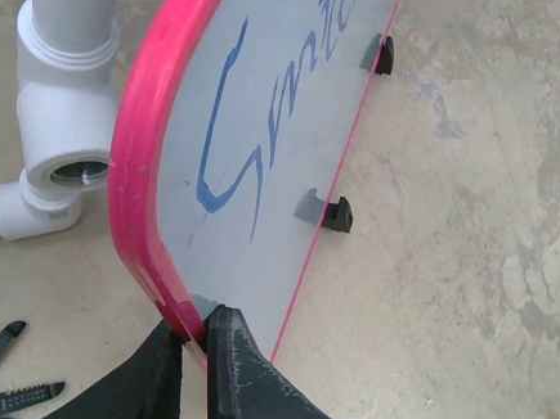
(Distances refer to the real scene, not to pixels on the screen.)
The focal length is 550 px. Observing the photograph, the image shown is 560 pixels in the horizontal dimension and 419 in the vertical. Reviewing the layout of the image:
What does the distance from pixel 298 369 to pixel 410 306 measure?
0.102 metres

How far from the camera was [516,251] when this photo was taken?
467 millimetres

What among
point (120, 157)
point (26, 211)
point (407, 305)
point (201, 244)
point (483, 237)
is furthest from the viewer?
point (483, 237)

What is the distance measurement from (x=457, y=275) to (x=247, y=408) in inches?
15.00

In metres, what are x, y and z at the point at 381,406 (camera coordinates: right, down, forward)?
(0.069, 0.135, 0.378)

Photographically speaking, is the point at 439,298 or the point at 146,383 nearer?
the point at 146,383

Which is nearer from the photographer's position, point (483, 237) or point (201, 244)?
point (201, 244)

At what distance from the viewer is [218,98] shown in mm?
102

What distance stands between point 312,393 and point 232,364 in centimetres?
27.5

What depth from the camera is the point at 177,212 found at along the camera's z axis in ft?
0.332

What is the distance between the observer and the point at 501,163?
494 mm

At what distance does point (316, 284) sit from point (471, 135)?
208mm

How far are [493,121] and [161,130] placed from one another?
482mm

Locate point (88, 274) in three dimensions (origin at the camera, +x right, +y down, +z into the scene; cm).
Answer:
(-12.0, 4.0, 33.4)

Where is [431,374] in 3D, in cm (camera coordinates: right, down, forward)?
(10.8, 11.8, 40.0)

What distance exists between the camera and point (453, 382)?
40.5cm

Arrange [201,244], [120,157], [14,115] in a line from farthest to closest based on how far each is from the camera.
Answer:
[14,115] → [201,244] → [120,157]

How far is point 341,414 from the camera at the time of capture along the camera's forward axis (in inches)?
14.37

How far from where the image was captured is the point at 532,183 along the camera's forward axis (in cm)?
50.0

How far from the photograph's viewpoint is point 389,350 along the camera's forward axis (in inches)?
15.52

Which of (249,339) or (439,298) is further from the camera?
(439,298)

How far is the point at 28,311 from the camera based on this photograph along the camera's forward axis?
0.314 meters

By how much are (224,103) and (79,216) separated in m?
0.252
